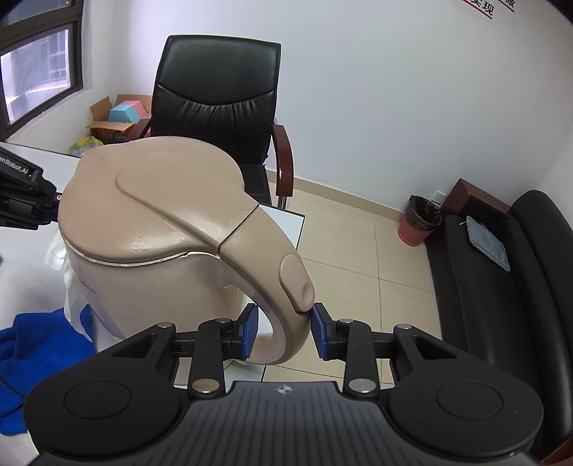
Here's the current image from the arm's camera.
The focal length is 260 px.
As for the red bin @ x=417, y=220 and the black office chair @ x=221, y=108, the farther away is the red bin.
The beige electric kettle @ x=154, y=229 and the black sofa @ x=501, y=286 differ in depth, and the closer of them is the beige electric kettle.
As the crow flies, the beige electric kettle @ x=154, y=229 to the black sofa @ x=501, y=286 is 159.3 centimeters.
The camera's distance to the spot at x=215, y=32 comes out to 110.4 centimeters.
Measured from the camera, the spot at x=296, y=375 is 100.1 centimeters away.
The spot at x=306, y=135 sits 152.5 centimeters from the camera.
